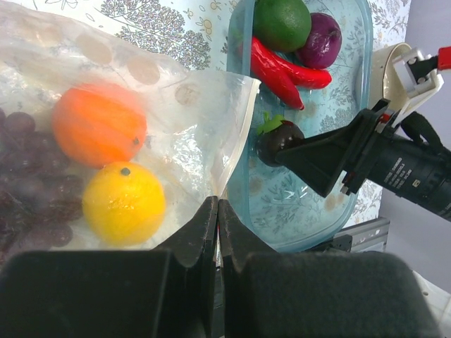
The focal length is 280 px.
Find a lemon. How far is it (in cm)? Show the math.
Location: (123, 203)
Opposite edges: (93, 178), (156, 231)
Apparent size = sqrt((156 - 93)**2 + (231 - 178)**2) = 82 px
Physical size ~ 6.7 cm
Depth = focal length * physical size / apparent size = 280 * 6.7 / 82 = 22.9 cm
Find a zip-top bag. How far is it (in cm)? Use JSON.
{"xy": [190, 127], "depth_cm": 30.5}
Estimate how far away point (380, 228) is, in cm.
72.0
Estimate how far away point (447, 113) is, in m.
0.616
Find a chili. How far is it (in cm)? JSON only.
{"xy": [280, 72], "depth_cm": 36.1}
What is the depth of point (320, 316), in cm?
3.0
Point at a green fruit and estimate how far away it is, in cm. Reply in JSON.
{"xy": [282, 22], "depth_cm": 33.4}
